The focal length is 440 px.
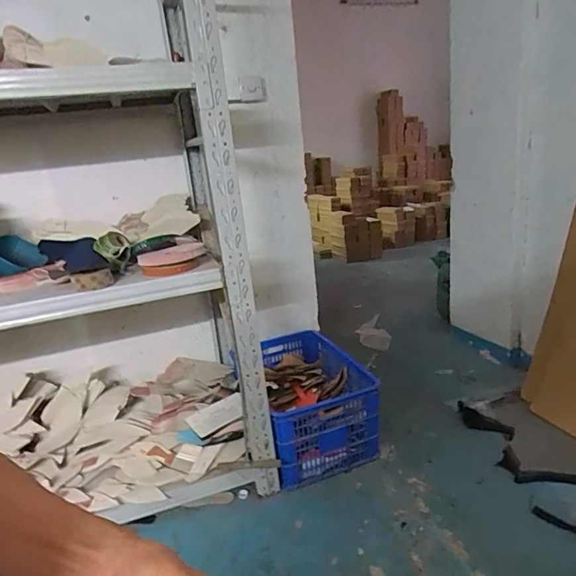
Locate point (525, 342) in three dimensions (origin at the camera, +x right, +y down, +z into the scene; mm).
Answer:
(1110, 255, 2060)

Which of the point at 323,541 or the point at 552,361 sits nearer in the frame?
the point at 323,541

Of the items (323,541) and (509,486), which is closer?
(323,541)

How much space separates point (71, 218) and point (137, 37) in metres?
0.651

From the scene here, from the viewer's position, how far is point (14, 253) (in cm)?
132.3

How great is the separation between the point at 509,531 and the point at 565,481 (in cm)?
28.4

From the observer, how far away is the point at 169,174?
5.281ft

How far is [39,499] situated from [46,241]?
4.078 ft

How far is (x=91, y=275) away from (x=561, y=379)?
166.0 centimetres

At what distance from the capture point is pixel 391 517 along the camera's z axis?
51.39 inches

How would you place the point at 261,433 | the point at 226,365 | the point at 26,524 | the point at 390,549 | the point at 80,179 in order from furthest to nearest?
the point at 226,365, the point at 80,179, the point at 261,433, the point at 390,549, the point at 26,524

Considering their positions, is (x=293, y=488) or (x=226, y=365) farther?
(x=226, y=365)

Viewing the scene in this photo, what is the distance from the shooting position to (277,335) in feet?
6.694

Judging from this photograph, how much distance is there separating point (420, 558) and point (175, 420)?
2.899 ft

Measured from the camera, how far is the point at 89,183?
1607 mm

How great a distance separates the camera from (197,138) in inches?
58.68

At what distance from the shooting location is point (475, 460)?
1.511 meters

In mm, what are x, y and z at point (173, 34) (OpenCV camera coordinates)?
(-383, -850, 1478)

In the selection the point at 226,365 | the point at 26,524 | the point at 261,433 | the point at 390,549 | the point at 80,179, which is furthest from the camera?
the point at 226,365

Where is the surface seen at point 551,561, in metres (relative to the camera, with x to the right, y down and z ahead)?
(0.678, 0.705, 1.135)

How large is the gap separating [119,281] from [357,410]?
88.9 cm

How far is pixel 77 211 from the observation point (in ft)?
5.100

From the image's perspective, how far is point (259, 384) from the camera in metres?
1.338
